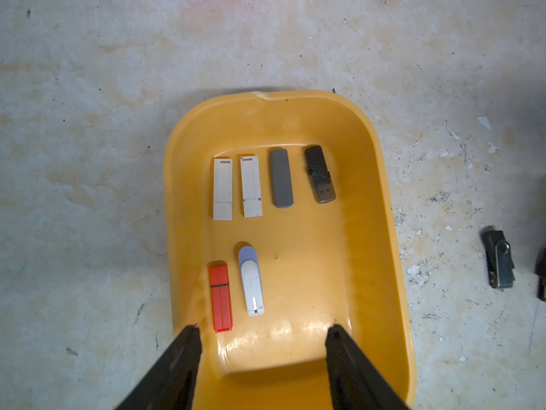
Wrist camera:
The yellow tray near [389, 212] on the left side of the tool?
No.
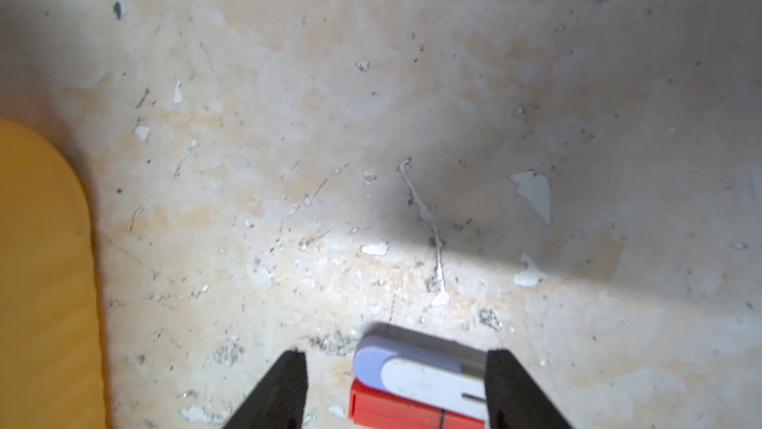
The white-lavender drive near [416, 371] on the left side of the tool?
No.
